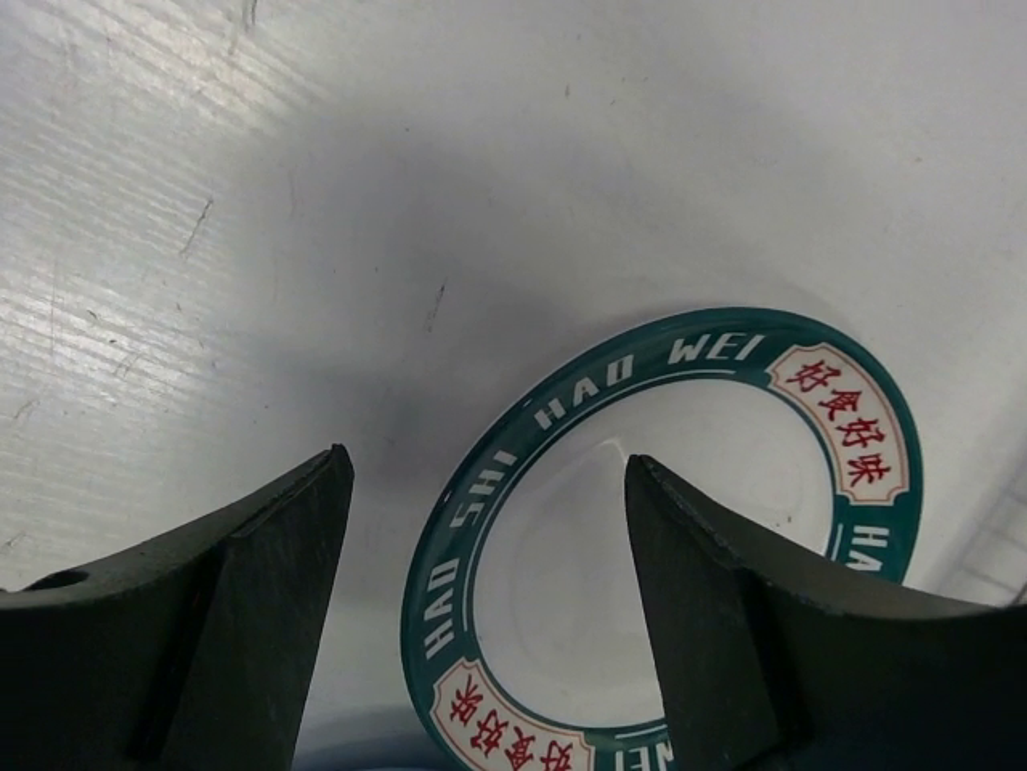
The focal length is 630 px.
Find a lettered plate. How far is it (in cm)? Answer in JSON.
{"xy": [767, 408], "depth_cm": 22.9}
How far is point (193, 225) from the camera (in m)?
0.158
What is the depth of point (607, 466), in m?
0.218
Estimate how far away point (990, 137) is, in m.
0.220
